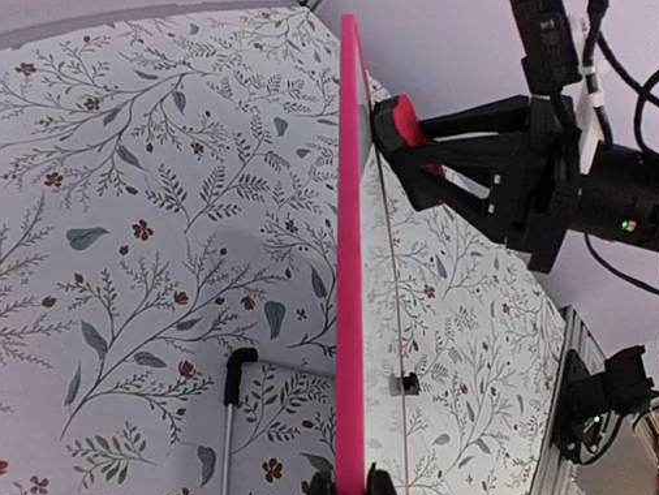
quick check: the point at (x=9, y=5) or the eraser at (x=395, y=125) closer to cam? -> The eraser at (x=395, y=125)
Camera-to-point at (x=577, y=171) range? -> 193 millimeters
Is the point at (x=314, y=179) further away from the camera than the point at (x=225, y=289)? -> Yes
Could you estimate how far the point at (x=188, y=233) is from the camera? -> 342 millimeters
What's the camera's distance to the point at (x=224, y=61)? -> 477 millimeters
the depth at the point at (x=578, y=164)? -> 196 millimeters
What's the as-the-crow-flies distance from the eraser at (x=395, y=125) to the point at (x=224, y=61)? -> 324 millimeters
